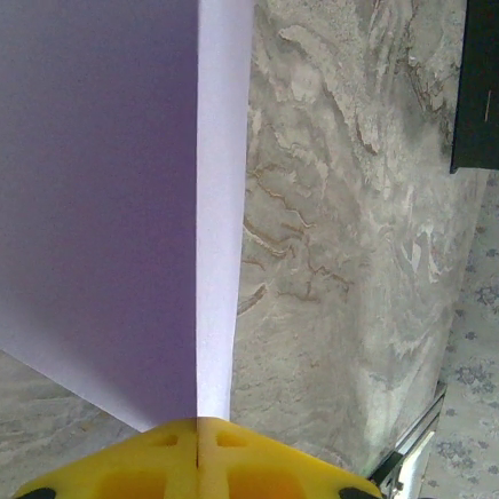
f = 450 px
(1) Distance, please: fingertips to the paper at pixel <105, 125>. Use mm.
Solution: 64 mm
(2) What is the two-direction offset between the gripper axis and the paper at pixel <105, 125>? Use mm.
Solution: left: 15 mm; up: 62 mm
